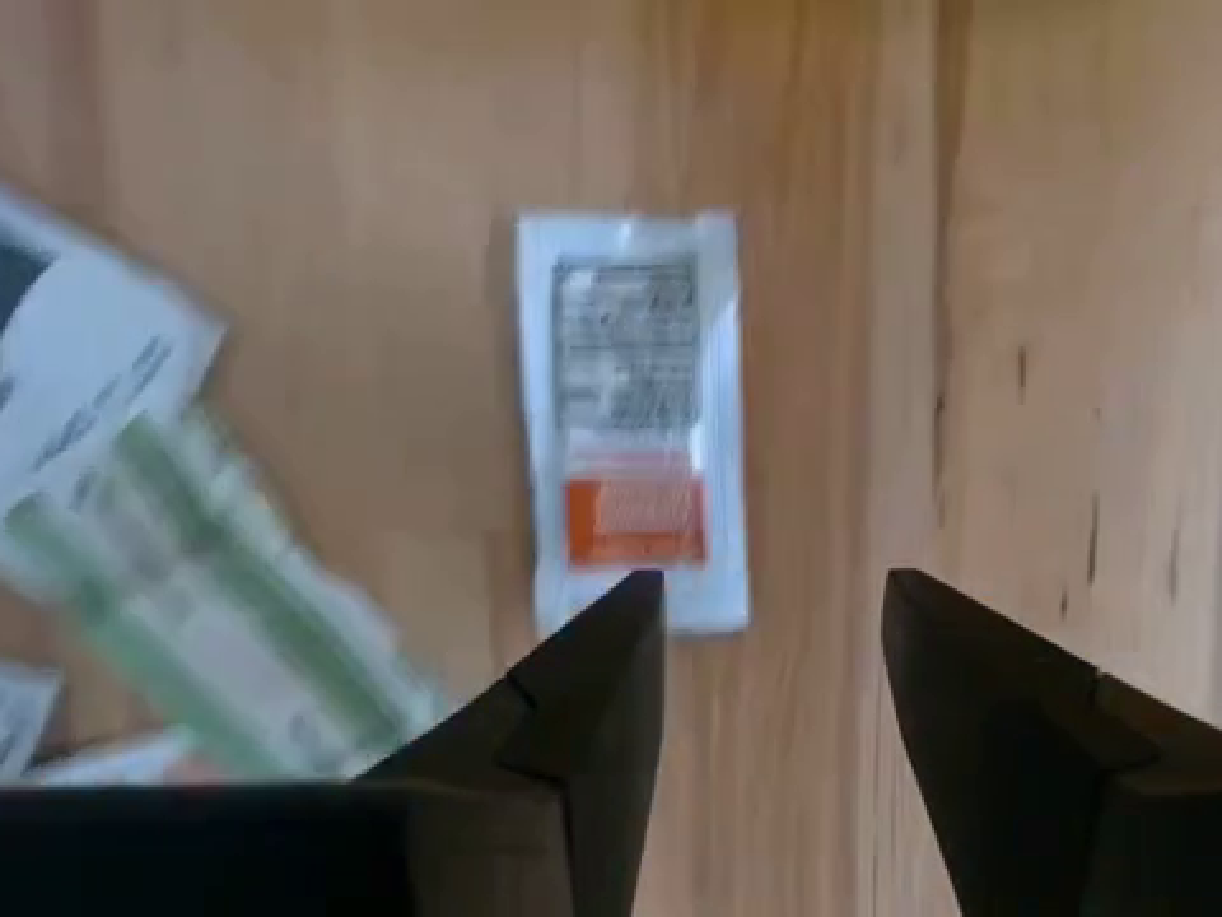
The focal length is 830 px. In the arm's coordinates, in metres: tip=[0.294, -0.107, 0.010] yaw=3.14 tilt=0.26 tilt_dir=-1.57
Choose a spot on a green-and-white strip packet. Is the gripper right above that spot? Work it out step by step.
Green-and-white strip packet: pixel (248, 640)
Spot straight below the gripper: (775, 561)
Error right in the image ≈ -0.083 m
Error up in the image ≈ -0.012 m
Image right, in the arm's axes = (cos(yaw), sin(yaw)) = (cos(3.14), sin(3.14)) = (-1.000, 0.002)
Image up, in the arm's axes = (-sin(yaw), cos(yaw)) = (-0.002, -1.000)
Move = error right * image right + error up * image up = -0.083 * (-1.000, 0.002) + (-0.012) * (-0.002, -1.000) = (0.083, 0.012) m
New position = tip + move = (0.294, -0.107) + (0.083, 0.012) = (0.377, -0.095) m
Length of the move = sqrt(0.083^2 + 0.012^2) = 0.084 m
Lined up (within 0.02 m)? 0.084 >= 0.02, so no
